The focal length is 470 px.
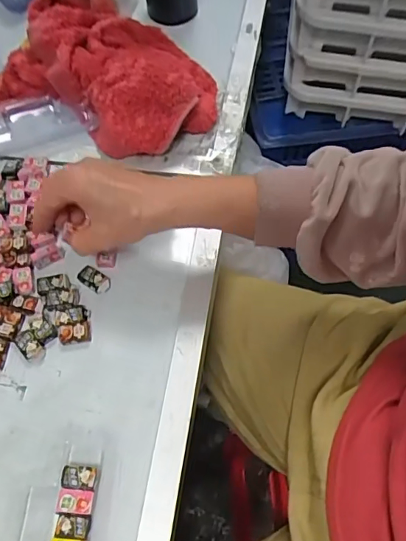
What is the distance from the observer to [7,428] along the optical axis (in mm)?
371

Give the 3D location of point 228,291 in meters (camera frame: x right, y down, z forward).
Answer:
(0.030, 0.026, 0.540)

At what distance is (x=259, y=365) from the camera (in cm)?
48.4

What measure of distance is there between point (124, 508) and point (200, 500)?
0.638 m

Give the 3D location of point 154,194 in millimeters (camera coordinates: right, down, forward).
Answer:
(-38, -57, 370)

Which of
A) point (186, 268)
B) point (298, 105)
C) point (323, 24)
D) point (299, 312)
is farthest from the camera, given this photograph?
point (298, 105)

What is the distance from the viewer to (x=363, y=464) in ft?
1.095

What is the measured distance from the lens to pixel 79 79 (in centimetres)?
51.9

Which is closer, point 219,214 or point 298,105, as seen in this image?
point 219,214

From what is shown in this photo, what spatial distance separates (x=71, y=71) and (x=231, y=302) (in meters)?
0.298

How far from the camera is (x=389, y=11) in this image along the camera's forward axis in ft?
2.193

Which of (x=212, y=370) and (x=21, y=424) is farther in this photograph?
(x=212, y=370)

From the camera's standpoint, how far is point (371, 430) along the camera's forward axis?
0.345 meters

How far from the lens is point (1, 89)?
1.748ft

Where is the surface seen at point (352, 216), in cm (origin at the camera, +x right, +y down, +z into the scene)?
(10.9, -3.8, 34.7)

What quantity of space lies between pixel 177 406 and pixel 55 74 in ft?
1.225

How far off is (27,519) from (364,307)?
0.366 metres

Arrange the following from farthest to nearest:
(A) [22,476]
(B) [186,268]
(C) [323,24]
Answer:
(C) [323,24], (B) [186,268], (A) [22,476]

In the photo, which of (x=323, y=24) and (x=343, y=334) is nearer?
(x=343, y=334)

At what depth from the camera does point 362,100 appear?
0.785 m

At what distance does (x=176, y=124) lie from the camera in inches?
19.06

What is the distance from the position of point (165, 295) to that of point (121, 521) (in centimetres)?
19.7

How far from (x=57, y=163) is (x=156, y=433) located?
304mm
